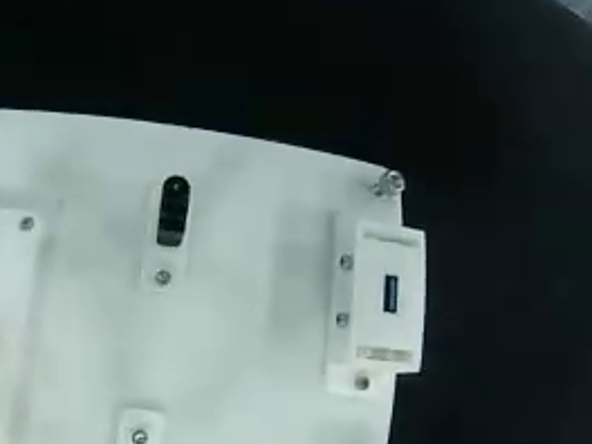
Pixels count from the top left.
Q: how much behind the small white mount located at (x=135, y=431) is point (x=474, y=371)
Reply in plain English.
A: Subtracting the depth of the small white mount located at (x=135, y=431) from that of point (x=474, y=371) gives 0.051 metres.
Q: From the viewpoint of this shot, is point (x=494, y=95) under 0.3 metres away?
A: yes
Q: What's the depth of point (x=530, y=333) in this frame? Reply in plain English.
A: Along the camera's viewing axis, point (x=530, y=333) is 0.200 metres out.
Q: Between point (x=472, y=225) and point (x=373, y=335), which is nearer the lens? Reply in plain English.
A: Checking point (x=373, y=335) against point (x=472, y=225), the one with less depth is point (x=373, y=335).
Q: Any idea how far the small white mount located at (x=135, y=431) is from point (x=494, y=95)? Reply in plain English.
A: Taking depth into account, the small white mount located at (x=135, y=431) and point (x=494, y=95) are 0.236 metres apart.
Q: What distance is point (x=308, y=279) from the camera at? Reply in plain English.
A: The picture puts point (x=308, y=279) at a depth of 0.166 metres.
